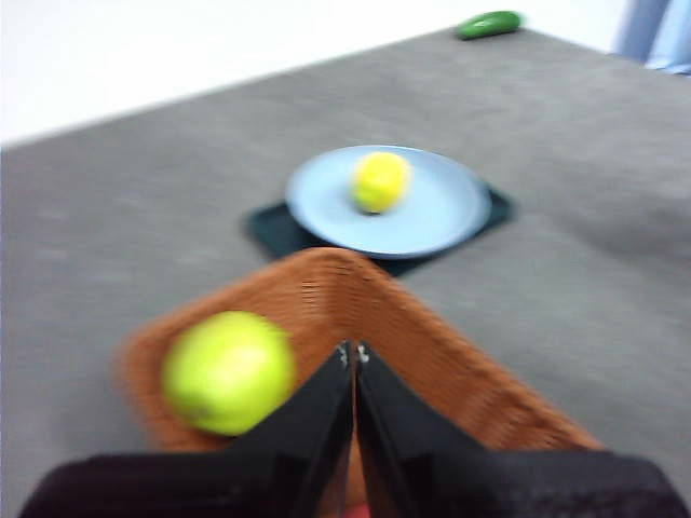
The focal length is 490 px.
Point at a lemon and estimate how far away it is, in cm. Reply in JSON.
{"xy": [382, 173], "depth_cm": 50.4}
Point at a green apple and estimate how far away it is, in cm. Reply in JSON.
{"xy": [229, 367], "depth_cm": 30.0}
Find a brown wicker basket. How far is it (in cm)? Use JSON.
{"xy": [327, 296], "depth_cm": 41.4}
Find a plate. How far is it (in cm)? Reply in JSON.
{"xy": [445, 207], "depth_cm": 54.5}
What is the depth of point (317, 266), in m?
0.402
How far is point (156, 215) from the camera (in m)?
0.556
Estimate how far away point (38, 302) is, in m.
0.450
